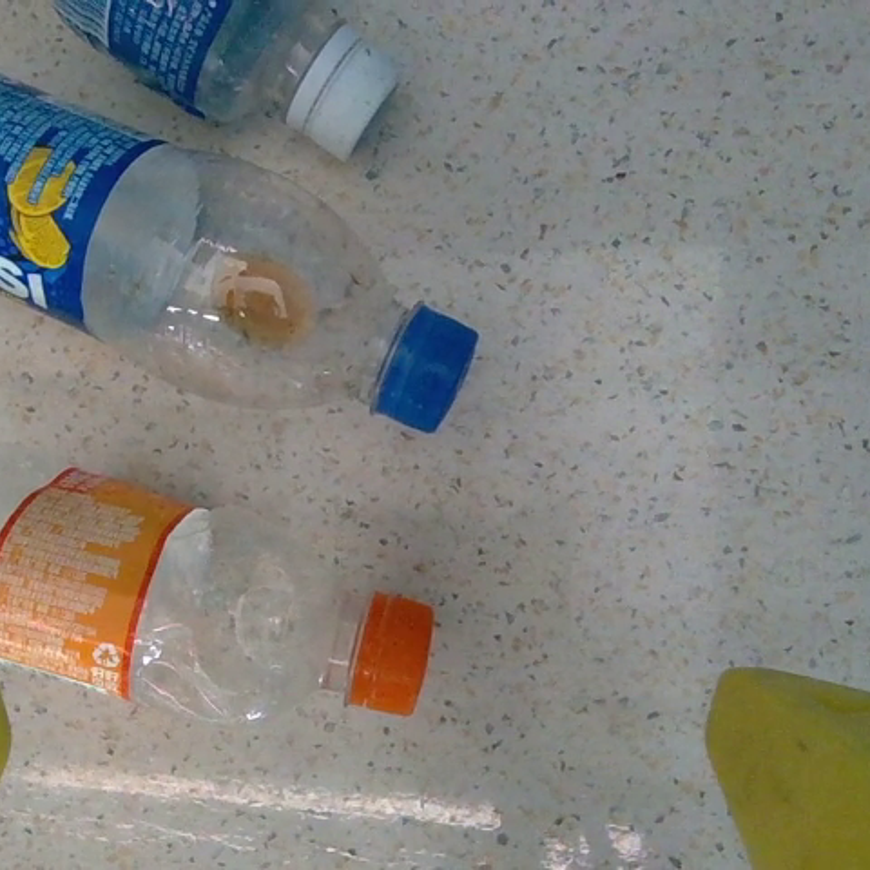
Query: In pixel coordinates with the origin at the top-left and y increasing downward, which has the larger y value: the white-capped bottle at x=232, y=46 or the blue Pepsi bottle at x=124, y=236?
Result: The blue Pepsi bottle
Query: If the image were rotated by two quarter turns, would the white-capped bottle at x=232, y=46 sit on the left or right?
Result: Right
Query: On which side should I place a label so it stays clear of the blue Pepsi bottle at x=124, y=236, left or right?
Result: Right
